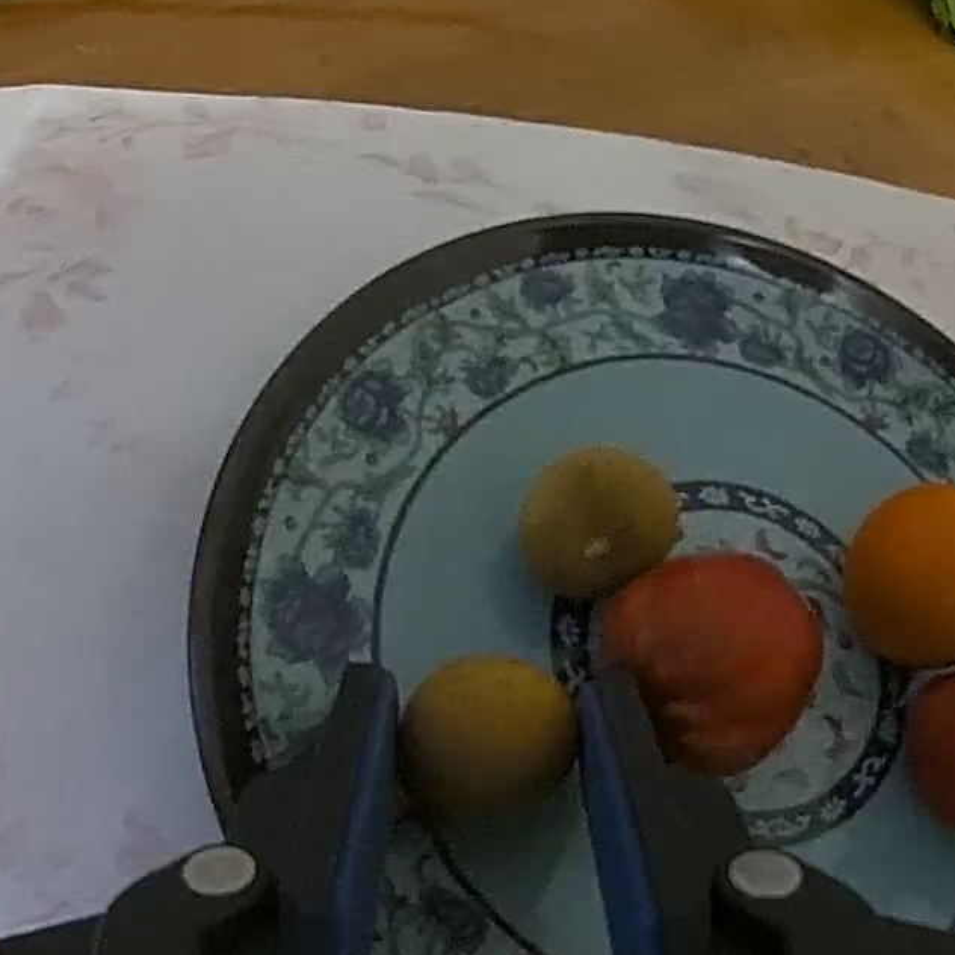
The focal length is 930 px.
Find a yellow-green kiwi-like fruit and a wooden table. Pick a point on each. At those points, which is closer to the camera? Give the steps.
Yellow-green kiwi-like fruit: pixel (490, 735), depth ≈ 11.5 cm
Wooden table: pixel (668, 14), depth ≈ 30.6 cm
Depths: 11.5 < 30.6
Closer to the camera: yellow-green kiwi-like fruit
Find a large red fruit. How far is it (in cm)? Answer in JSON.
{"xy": [713, 658], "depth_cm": 12.1}
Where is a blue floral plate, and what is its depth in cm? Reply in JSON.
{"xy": [641, 295], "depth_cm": 18.5}
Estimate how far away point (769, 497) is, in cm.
17.0
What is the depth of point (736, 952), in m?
0.072
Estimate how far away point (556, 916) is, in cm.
12.0
